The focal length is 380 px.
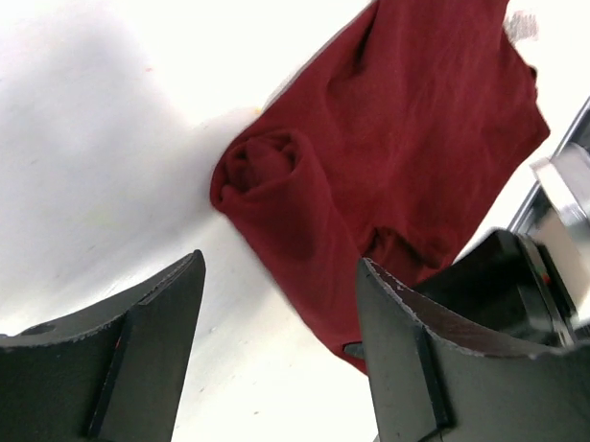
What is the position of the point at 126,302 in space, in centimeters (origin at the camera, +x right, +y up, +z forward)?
(-4.2, -2.0, 9.4)

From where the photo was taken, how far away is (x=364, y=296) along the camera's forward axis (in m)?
0.14

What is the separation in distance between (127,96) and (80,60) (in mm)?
20

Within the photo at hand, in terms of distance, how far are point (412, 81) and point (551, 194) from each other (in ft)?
0.40

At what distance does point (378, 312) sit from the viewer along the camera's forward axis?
112 mm

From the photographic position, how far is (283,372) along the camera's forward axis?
0.819ft

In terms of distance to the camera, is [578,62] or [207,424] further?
[578,62]

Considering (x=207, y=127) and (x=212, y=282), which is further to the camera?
(x=212, y=282)

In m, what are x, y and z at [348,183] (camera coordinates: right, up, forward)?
(0.033, 0.023, 0.229)

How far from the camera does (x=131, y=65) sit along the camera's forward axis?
0.486 feet

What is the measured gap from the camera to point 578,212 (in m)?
0.16

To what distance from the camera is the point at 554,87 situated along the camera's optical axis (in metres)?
0.44

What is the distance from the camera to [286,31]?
19.0 cm

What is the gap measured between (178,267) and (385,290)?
6.7 centimetres

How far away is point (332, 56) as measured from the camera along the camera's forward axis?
8.05 inches

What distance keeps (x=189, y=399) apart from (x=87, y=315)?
0.14 meters

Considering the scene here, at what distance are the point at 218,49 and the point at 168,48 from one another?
0.02 m

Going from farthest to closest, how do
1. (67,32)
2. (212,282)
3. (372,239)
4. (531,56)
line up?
(531,56), (372,239), (212,282), (67,32)

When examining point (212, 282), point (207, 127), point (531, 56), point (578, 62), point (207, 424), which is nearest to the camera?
point (207, 127)

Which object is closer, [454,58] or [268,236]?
[268,236]

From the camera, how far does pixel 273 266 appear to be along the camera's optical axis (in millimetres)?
198

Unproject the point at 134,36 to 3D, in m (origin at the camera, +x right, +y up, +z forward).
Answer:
(-0.063, 0.073, 0.146)

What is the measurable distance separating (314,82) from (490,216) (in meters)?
0.30
